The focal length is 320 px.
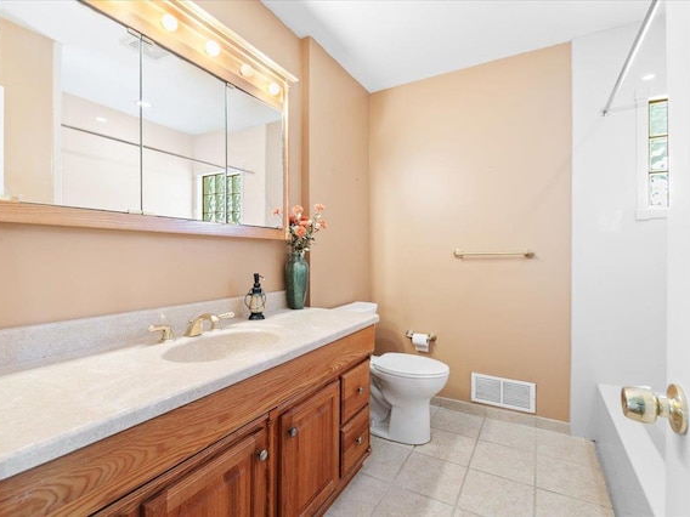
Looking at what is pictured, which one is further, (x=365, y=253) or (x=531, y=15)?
(x=365, y=253)

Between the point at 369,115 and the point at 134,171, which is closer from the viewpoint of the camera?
the point at 134,171

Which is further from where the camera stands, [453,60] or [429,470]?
[453,60]

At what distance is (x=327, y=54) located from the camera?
2216 millimetres

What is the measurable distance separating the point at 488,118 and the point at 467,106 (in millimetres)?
191

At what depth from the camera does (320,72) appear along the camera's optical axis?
215 centimetres

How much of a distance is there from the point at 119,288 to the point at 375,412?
1697 mm

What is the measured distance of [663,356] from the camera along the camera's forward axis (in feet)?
5.98

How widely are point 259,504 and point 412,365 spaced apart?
3.89 ft

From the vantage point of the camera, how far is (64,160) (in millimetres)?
1052

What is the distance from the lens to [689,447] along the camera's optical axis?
441mm

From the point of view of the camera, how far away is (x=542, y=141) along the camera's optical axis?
2.10 metres

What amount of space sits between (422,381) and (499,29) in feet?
7.05

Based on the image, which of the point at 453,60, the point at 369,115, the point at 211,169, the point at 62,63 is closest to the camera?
the point at 62,63

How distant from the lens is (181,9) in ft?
4.41

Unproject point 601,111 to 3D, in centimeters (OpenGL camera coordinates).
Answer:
(154, 88, -190)

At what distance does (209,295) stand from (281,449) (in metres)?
0.75

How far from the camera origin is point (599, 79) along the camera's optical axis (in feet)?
6.37

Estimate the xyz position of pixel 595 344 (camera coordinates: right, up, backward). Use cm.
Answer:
(153, -52, -194)

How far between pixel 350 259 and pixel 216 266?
1.11 meters

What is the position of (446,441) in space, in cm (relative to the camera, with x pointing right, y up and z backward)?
(63, -113, -198)

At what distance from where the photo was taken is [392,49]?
2.15 meters

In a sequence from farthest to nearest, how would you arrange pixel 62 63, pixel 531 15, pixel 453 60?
pixel 453 60, pixel 531 15, pixel 62 63
